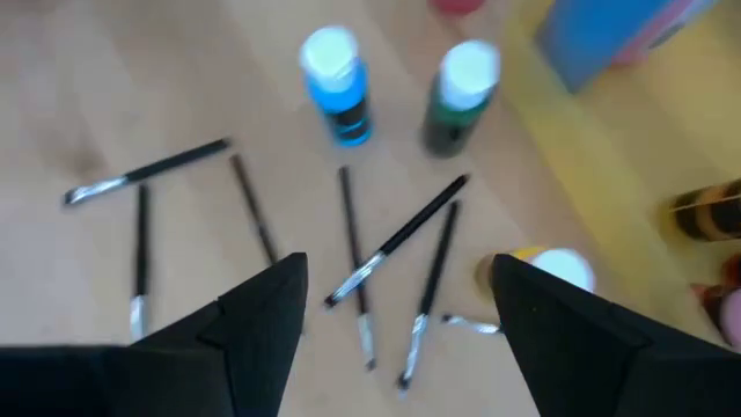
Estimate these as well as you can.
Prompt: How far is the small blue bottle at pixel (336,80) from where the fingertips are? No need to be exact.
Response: About 122 mm.

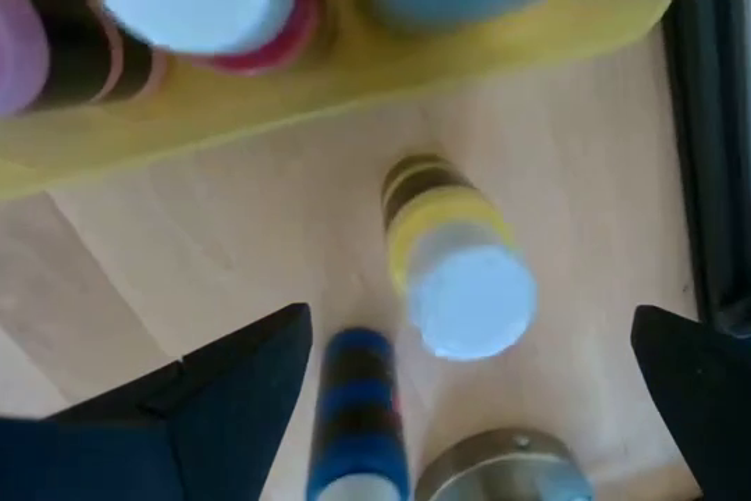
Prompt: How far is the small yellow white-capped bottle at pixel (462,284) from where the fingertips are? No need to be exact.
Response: About 20 mm.

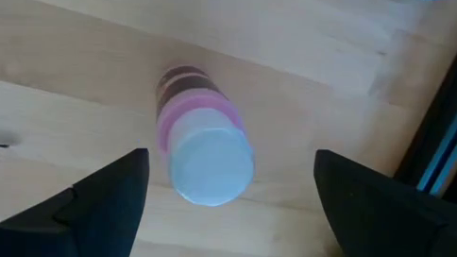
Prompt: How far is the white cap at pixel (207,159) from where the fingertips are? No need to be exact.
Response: About 21 mm.

